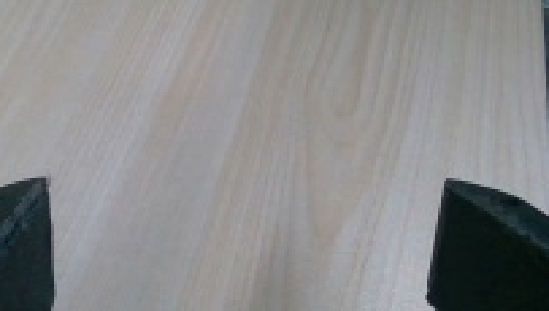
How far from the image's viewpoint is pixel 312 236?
18.8 cm

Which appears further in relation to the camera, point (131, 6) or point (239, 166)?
point (131, 6)

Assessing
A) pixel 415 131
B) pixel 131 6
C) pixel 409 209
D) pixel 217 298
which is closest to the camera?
pixel 217 298

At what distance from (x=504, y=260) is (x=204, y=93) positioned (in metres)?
0.149

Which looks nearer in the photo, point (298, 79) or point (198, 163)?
point (198, 163)

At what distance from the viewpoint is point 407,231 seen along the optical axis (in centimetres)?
19.3

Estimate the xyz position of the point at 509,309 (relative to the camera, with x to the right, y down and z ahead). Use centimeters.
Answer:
(3.2, 2.2, 8.6)

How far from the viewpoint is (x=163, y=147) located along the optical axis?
0.202 meters

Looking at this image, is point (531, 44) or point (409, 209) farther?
point (531, 44)

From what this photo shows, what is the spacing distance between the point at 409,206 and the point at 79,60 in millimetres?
133

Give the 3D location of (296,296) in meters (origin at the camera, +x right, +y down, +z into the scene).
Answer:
(0.006, 0.042, 0.175)

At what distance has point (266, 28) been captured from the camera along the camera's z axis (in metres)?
0.243

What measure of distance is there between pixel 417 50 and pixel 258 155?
0.276ft

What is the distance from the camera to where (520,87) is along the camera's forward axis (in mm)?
236

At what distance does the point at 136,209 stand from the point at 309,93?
0.261ft

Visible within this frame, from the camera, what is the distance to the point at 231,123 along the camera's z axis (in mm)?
212

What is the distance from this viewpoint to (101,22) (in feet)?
0.775

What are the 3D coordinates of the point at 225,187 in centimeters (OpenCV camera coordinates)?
(-1.7, 1.1, 19.5)

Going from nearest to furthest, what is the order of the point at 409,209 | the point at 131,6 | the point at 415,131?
the point at 409,209 < the point at 415,131 < the point at 131,6

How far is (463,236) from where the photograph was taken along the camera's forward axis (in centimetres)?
9.7

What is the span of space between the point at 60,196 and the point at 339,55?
0.120 m

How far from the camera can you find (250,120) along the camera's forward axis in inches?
8.40

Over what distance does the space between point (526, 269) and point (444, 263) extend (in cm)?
1.9
